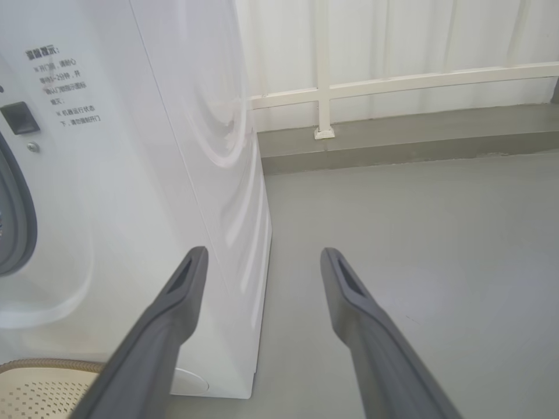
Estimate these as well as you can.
As for point (128, 238) and point (327, 374), the farther away is point (327, 374).
As for point (432, 52) and point (53, 156), the farther away is point (432, 52).
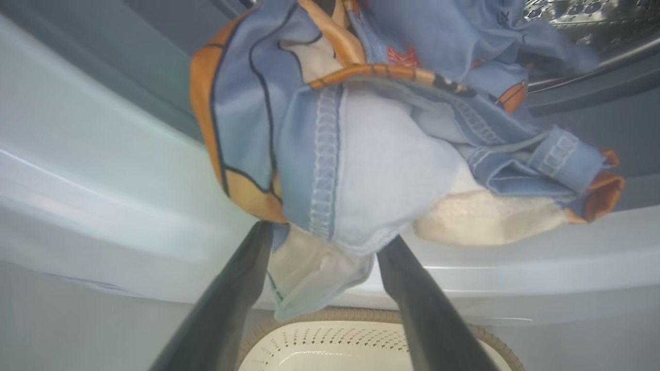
As for point (513, 176) and point (372, 51), the farther away is point (372, 51).
